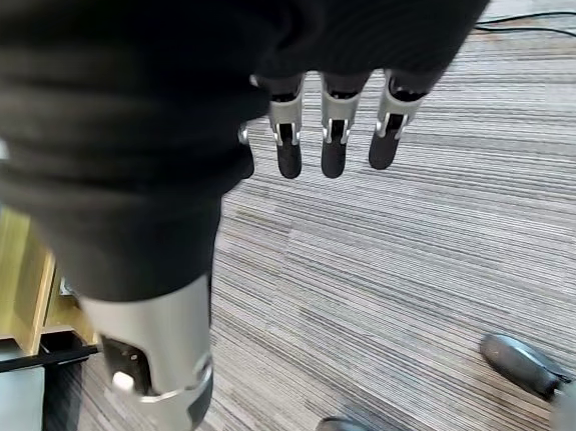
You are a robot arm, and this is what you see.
Comparing the surface at (79, 421) with the surface at (484, 29), the nearer to the camera is the surface at (484, 29).
The surface at (320, 266) lies at roughly 69.8 cm from the camera.
Of the surface at (163, 395) and the surface at (350, 245), the one with the larger depth is the surface at (350, 245).
From where the picture was taken, the surface at (277, 386) is about 70.8 cm away.
The straight-line distance between the surface at (163, 395) and the surface at (310, 222) is 66.7 cm.
Measured from the camera, the surface at (310, 222) is 73.0 cm away.
